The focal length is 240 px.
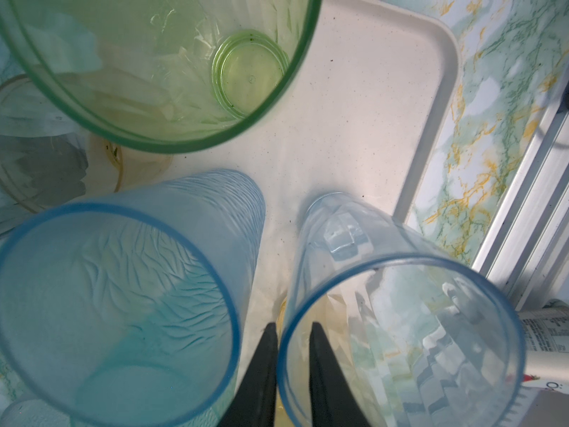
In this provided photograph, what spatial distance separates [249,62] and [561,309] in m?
0.319

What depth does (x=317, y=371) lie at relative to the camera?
7.1 cm

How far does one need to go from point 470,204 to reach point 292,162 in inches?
6.38

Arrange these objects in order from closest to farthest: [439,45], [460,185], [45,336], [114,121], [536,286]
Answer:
[114,121]
[45,336]
[439,45]
[460,185]
[536,286]

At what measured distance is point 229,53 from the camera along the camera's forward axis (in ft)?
0.587

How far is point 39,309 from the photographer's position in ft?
0.298

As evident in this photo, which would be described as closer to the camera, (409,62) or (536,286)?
(409,62)

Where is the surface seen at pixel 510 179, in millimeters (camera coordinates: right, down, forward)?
(196, -27, 200)

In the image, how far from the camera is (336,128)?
0.191 m

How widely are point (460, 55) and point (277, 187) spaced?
0.538 feet

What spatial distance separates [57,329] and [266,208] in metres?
0.145

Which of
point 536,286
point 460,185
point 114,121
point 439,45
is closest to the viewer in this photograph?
point 114,121

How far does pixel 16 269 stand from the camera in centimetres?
8.0

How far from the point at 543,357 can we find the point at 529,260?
78 mm

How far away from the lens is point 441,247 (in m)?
0.218

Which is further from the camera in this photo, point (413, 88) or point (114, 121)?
point (413, 88)

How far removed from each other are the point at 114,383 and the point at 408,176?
220mm

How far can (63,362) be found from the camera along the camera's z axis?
3.83 inches

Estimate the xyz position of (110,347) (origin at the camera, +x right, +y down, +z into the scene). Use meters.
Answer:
(-0.076, 0.054, 0.110)

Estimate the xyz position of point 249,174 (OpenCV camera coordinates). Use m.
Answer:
(-0.029, -0.032, 0.205)

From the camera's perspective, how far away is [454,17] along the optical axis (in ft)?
0.550

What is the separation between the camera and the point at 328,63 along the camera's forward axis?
0.178 meters
